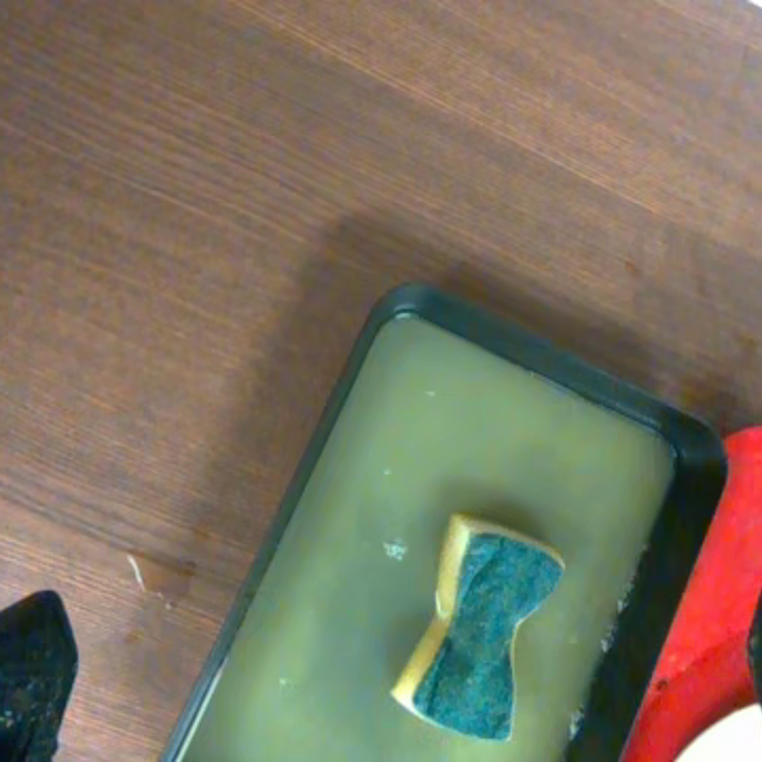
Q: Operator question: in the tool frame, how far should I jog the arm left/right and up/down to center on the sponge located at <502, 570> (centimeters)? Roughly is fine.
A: Aligning the claw with the sponge located at <502, 570> in the tool frame takes 4 centimeters right and 15 centimeters down.
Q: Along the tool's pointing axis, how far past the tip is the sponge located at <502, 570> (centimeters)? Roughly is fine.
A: The approach depth from the fingertips to the sponge located at <502, 570> is about 18 centimeters.
